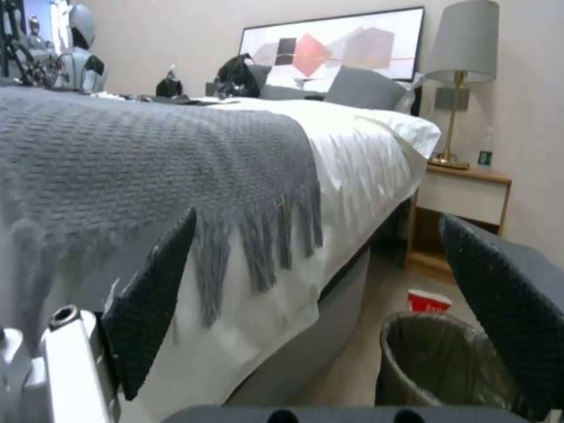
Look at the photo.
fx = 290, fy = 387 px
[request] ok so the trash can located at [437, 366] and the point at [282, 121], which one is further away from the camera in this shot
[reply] the trash can located at [437, 366]
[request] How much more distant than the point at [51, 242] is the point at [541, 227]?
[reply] 1.234 meters
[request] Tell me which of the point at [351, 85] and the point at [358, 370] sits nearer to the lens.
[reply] the point at [358, 370]
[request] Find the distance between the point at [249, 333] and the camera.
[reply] 0.394 meters
